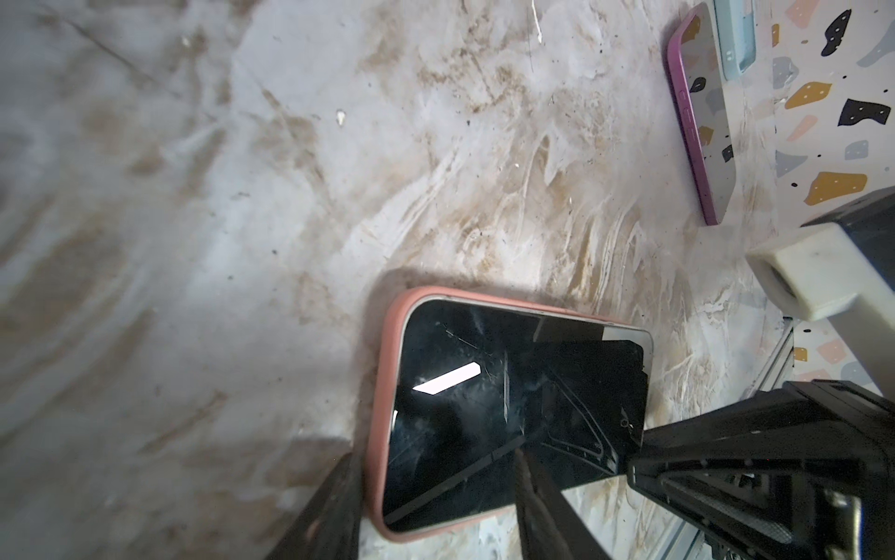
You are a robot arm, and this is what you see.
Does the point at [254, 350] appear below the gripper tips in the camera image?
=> No
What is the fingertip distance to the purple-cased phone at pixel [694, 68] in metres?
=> 0.300m
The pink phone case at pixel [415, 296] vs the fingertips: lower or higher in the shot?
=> Higher
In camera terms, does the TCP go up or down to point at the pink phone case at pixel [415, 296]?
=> Up
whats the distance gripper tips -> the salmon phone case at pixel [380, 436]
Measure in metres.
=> 0.021m
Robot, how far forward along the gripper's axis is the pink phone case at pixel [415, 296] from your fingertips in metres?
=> 0.026m
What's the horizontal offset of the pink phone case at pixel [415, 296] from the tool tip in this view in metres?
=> Left by 0.007m
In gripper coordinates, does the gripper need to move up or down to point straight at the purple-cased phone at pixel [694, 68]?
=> Up
